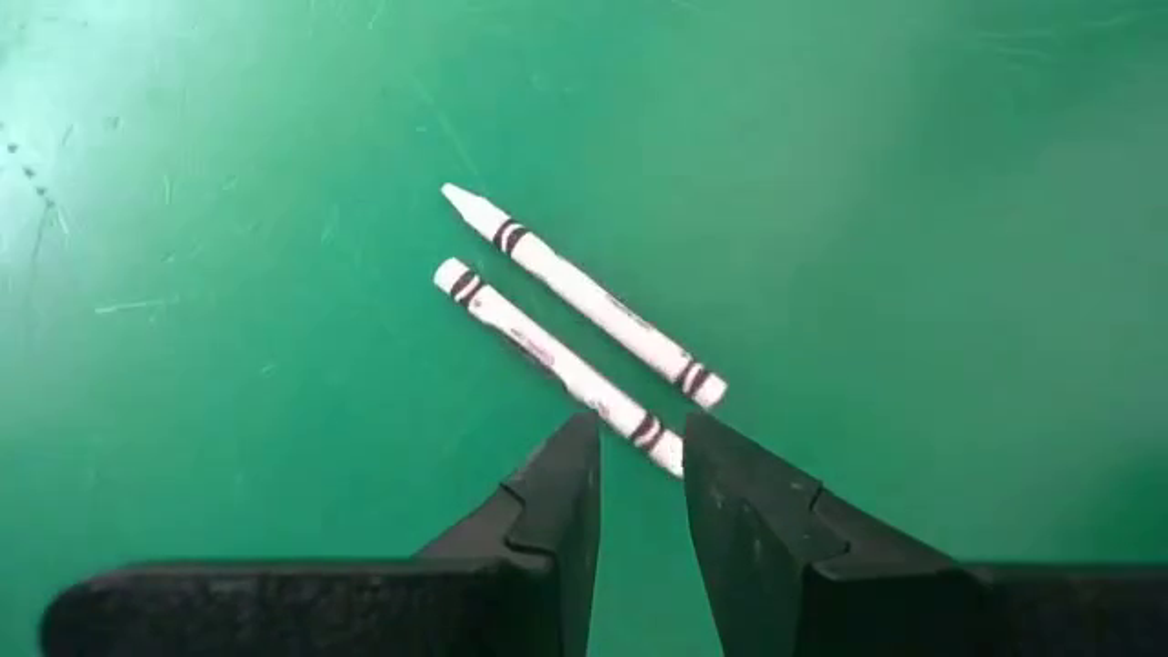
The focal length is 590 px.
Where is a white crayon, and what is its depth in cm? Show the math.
Pixel: (663, 354)
Edge pixels: (445, 185), (720, 399)
Size in pixels = √((720 - 445)² + (399 - 185)²) = 348 px
Actual size ≈ 9.4 cm
Depth = focal length × actual size / size in pixels = 590 × 9.4 / 348 = 15.9 cm
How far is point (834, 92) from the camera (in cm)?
16.0
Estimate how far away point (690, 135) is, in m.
0.161
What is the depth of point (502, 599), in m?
0.035
